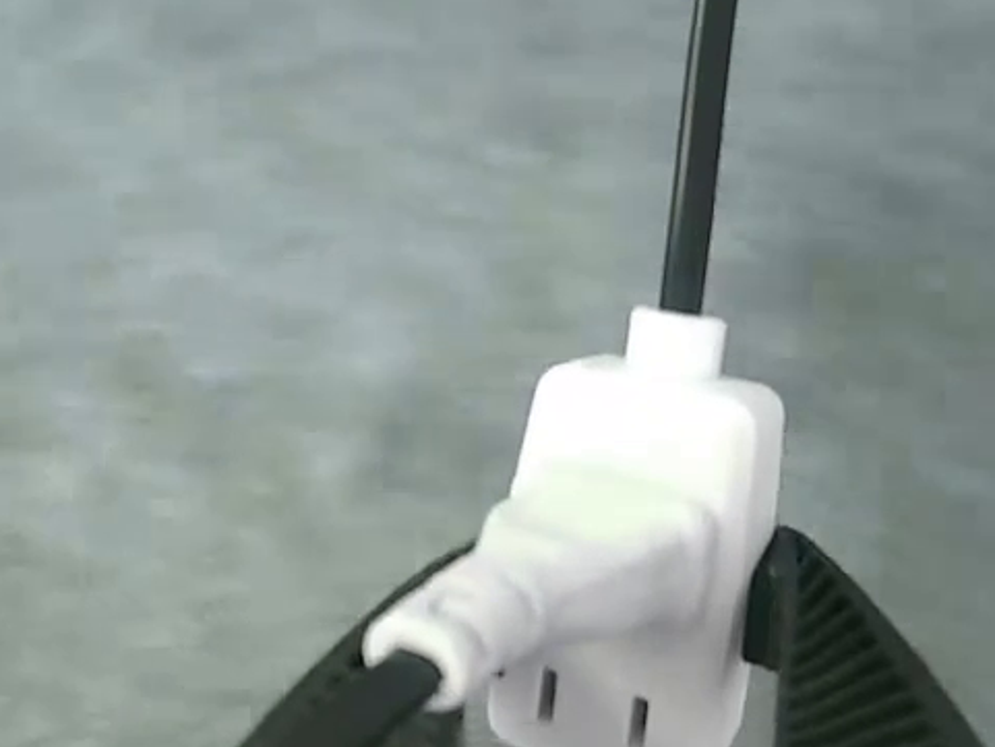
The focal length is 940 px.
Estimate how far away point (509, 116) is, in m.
0.231
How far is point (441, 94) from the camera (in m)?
0.229
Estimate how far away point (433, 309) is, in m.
0.228
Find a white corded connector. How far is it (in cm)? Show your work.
Location: (654, 706)
Edge pixels: (511, 744), (760, 386)
Apparent span = sqrt((760 - 511)**2 + (744 - 386)**2) = 436 px
Physical span ~ 5.9 cm
Distance = focal length * physical span / apparent span = 940 * 5.9 / 436 = 12.7 cm
